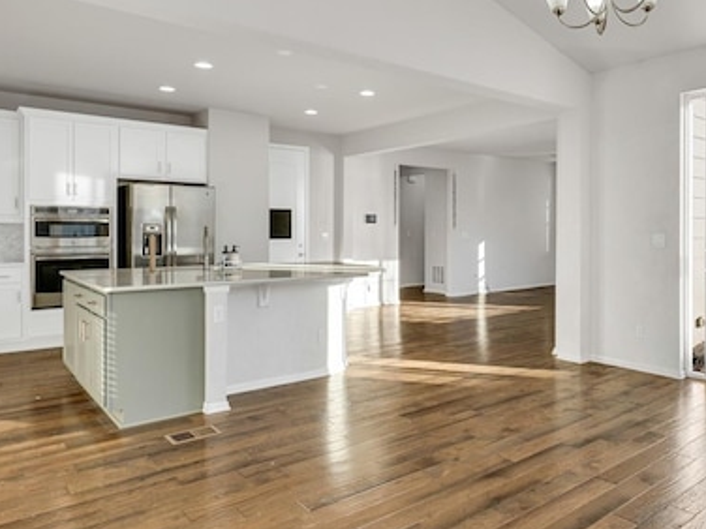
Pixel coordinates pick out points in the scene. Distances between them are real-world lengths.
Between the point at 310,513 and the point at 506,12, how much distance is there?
3914mm

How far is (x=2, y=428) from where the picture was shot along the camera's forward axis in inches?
150

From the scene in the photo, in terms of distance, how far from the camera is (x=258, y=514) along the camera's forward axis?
101 inches

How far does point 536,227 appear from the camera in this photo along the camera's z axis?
11069 mm

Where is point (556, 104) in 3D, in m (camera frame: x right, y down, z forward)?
(1.87, -1.47, 4.79)

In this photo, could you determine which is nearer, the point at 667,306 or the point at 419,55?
the point at 419,55

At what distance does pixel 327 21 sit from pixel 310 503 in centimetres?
269

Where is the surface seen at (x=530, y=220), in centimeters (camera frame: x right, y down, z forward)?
(366, -91, 1093)

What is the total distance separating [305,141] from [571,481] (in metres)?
6.66

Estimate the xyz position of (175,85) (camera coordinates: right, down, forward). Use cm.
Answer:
(-181, -187, 585)

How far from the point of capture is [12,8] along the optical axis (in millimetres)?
3906

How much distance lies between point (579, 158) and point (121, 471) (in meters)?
4.43

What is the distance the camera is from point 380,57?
3600 mm

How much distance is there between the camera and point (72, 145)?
6.10 metres

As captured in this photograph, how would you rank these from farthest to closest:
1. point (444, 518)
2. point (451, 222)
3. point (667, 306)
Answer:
point (451, 222) > point (667, 306) > point (444, 518)

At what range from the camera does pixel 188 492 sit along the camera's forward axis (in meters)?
2.83

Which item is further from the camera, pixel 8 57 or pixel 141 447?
pixel 8 57

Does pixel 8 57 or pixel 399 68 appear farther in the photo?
pixel 8 57

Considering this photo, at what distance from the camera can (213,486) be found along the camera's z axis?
2.87 meters

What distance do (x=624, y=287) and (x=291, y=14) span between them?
377cm

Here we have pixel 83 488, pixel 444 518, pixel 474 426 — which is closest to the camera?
pixel 444 518

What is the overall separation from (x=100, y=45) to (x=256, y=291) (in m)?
2.41

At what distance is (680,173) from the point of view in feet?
14.5
